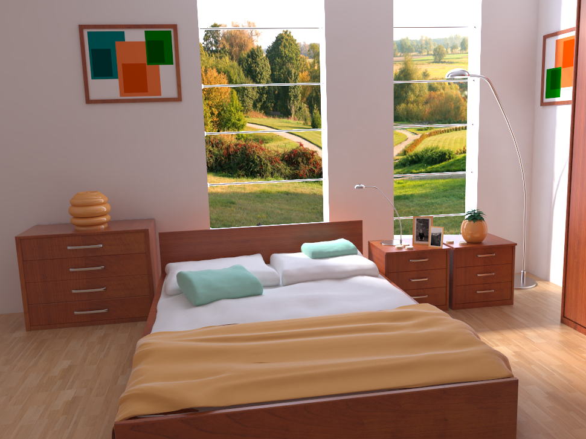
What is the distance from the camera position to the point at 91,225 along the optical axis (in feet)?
11.5

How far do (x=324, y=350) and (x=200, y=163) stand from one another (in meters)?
2.05

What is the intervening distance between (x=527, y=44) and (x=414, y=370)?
10.2 ft

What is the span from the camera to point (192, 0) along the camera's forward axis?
365 centimetres

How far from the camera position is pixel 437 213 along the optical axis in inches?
241

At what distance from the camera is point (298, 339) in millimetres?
2310

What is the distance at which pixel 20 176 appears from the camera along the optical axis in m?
3.65

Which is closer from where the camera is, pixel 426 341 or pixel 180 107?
pixel 426 341

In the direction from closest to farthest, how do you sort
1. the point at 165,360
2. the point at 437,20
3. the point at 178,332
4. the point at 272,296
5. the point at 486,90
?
the point at 165,360, the point at 178,332, the point at 272,296, the point at 486,90, the point at 437,20

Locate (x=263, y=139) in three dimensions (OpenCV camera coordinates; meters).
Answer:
(-0.33, -0.89, 5.96)

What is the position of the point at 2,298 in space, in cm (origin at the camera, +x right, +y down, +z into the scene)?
(-205, 56, 376)

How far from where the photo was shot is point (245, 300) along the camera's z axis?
9.46 ft

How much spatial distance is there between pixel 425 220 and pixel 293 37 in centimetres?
312

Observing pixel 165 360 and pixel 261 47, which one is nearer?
pixel 165 360

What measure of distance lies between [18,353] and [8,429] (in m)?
0.89

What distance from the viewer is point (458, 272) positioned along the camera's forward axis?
354 centimetres

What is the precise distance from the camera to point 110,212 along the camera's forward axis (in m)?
3.79

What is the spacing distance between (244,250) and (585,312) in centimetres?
214

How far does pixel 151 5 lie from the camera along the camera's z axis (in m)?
3.61

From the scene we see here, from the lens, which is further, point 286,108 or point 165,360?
point 286,108

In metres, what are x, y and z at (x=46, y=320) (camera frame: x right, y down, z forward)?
(-1.59, 0.65, 3.44)

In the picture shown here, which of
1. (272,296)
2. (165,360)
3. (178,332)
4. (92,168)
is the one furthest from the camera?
(92,168)

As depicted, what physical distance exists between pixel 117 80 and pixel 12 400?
2.13 metres
